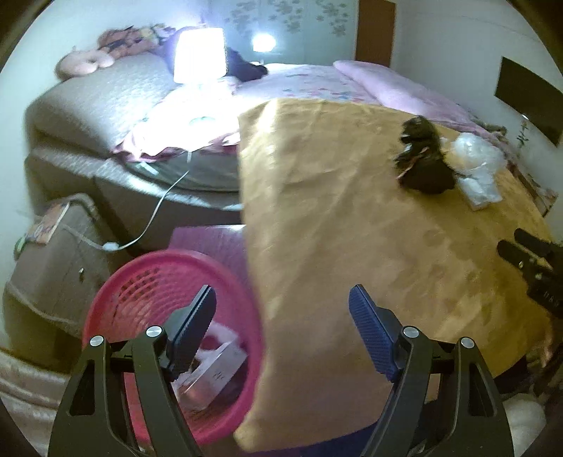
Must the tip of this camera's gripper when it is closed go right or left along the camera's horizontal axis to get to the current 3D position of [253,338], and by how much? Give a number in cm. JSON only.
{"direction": "left", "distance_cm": 2.2}

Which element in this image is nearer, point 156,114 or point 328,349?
point 328,349

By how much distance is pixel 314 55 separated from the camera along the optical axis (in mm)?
2459

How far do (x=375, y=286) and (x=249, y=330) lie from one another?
0.350 feet

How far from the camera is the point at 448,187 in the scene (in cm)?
18.0

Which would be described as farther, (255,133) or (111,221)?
(111,221)

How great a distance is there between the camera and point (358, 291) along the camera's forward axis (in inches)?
4.01

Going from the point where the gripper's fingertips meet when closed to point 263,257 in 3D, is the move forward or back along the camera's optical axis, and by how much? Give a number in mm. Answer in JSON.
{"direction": "forward", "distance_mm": 22}

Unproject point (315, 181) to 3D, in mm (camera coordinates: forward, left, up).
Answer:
(198, -32, 49)

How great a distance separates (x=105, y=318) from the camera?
0.583 ft

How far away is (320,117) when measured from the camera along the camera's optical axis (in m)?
0.301

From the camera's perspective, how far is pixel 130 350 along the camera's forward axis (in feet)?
0.198

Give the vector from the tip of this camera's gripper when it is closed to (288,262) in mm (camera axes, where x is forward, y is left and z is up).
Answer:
(14, -5, 16)

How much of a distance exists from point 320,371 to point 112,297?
0.238 meters

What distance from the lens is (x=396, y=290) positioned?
130mm

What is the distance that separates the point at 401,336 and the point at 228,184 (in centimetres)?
66.8

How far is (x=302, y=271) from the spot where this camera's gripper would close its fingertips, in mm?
19

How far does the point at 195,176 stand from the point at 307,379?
0.662 m

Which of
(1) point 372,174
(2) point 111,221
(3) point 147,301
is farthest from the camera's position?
(2) point 111,221

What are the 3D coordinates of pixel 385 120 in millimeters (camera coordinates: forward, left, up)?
(327, -193, 209)

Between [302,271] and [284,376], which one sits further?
[302,271]

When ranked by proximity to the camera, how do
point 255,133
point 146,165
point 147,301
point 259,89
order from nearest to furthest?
point 147,301, point 255,133, point 146,165, point 259,89

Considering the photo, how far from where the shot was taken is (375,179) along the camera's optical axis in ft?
0.673

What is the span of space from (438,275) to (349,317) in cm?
8.6

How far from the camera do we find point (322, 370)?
3.99 inches

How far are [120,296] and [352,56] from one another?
386.8 centimetres

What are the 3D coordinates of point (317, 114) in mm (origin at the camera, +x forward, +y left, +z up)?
(309, -58, 191)
